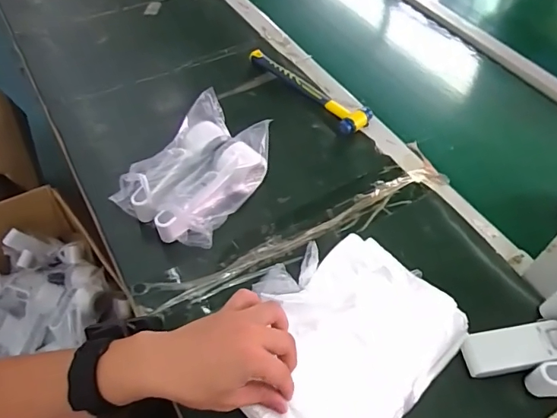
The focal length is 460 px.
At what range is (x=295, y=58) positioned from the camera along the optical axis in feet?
2.706

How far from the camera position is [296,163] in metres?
0.662

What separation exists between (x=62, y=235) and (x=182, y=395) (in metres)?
0.855

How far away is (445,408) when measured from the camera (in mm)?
466

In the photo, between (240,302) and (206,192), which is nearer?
(240,302)

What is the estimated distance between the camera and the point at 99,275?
0.941m

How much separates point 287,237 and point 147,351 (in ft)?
0.826

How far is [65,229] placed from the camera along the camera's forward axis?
1062mm

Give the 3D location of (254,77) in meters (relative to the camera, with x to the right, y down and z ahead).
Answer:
(-0.042, -0.225, 0.779)

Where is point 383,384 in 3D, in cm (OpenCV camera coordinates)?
(9.8, 16.5, 43.3)

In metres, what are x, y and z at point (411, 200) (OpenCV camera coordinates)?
(0.175, -0.012, 0.607)

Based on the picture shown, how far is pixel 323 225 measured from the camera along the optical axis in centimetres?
58.8

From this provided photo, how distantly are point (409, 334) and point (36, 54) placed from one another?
2.467 ft

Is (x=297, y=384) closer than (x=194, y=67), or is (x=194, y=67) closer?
(x=297, y=384)

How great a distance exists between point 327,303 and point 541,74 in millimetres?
682

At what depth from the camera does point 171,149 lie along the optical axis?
589 mm

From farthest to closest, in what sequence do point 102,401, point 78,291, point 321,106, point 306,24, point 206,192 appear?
1. point 306,24
2. point 78,291
3. point 321,106
4. point 206,192
5. point 102,401

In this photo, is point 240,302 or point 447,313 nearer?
point 240,302

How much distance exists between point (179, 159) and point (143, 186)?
0.059 m

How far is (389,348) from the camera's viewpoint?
45.3cm

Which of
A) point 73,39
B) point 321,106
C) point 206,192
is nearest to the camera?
point 206,192

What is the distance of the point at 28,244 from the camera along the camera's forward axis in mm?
1033

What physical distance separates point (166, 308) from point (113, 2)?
0.685 meters
